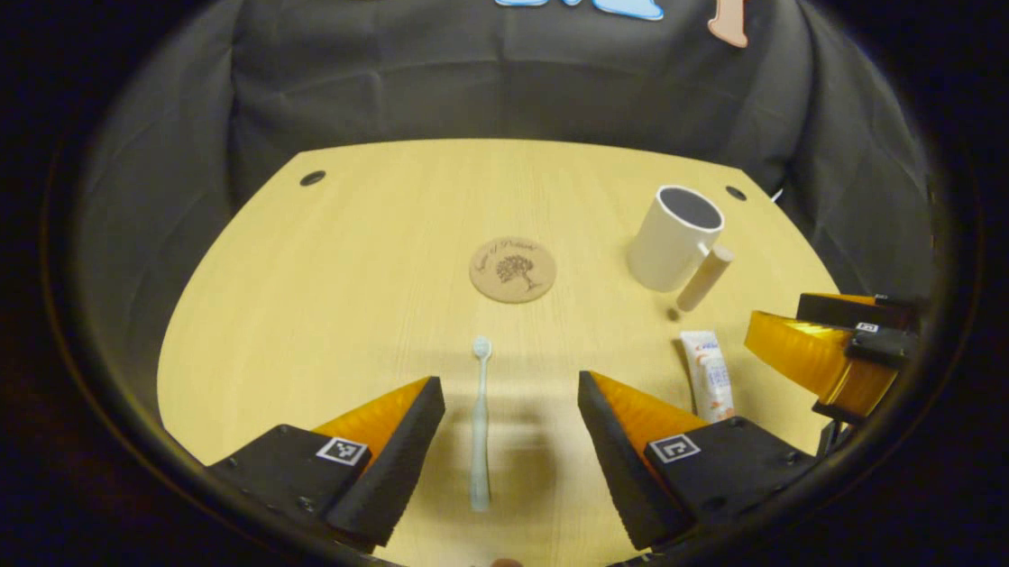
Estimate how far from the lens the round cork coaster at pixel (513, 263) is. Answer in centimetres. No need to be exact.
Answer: about 34cm
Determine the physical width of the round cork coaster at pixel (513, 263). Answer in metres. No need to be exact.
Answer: about 0.10m
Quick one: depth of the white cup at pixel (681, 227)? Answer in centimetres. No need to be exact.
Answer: about 26cm
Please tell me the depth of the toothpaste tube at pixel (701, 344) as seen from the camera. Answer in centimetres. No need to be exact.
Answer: about 23cm
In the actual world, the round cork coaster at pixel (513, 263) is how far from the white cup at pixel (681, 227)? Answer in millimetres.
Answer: about 197mm
